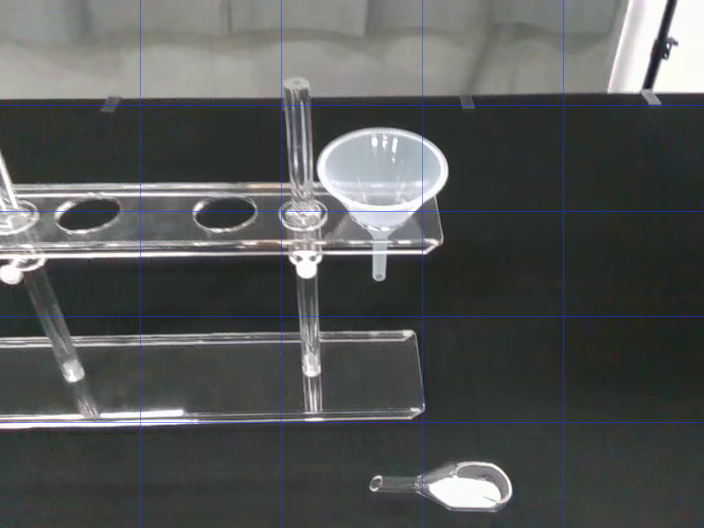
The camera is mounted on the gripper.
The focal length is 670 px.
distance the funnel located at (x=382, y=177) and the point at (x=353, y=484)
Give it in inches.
9.5
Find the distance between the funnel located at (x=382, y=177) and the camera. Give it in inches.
19.5
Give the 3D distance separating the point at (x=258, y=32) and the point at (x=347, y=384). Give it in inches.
29.9
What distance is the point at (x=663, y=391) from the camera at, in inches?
23.8
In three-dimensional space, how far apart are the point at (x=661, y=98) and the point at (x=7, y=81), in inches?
42.9
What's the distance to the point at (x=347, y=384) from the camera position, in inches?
23.7
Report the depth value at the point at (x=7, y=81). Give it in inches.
46.8
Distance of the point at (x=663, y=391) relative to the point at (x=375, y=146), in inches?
13.7
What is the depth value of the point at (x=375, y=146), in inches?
19.3
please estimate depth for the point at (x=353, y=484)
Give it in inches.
20.8
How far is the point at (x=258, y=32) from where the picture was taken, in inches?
45.3
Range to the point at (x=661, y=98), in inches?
40.7
